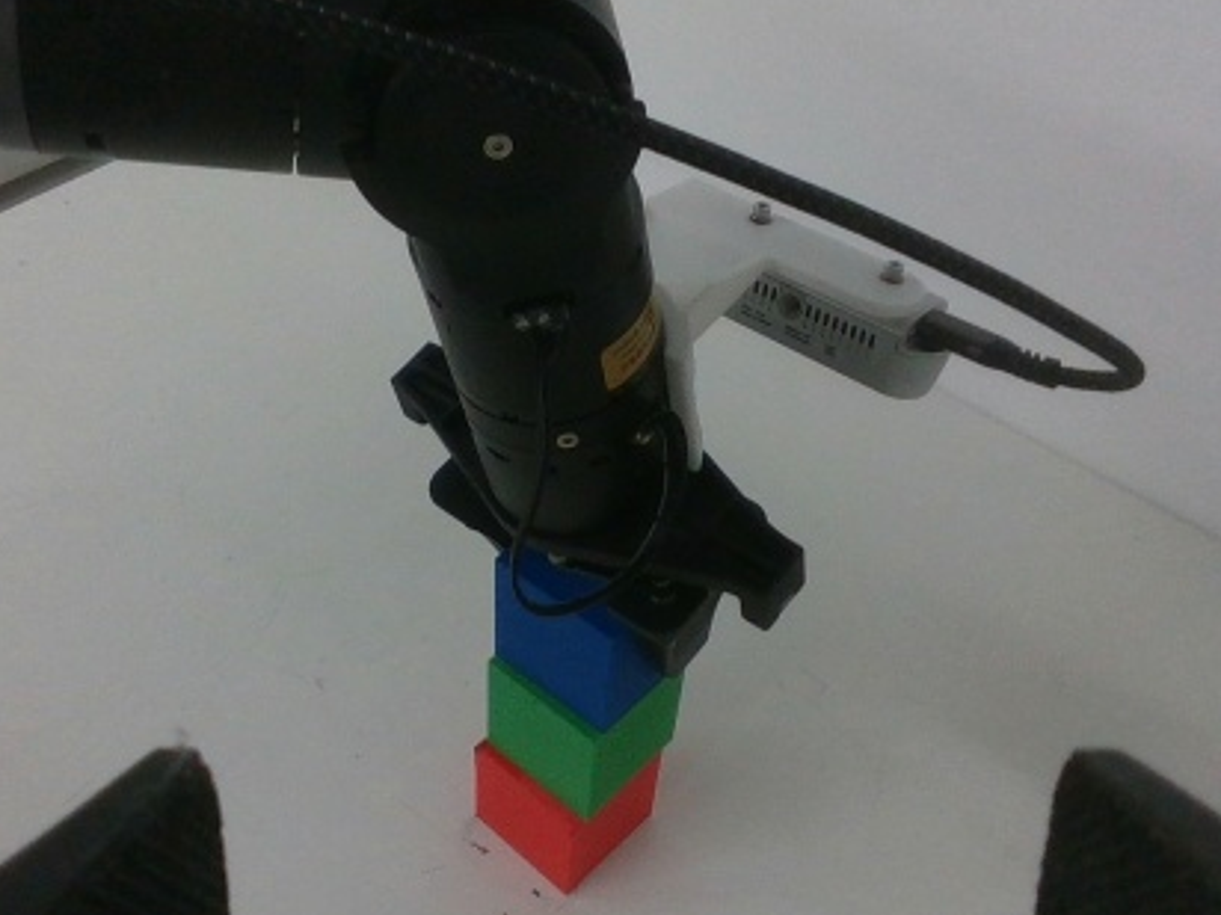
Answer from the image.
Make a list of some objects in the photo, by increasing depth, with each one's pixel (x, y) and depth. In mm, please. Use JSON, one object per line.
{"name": "green cube", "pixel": [579, 765], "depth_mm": 457}
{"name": "red cube", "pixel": [561, 845], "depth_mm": 492}

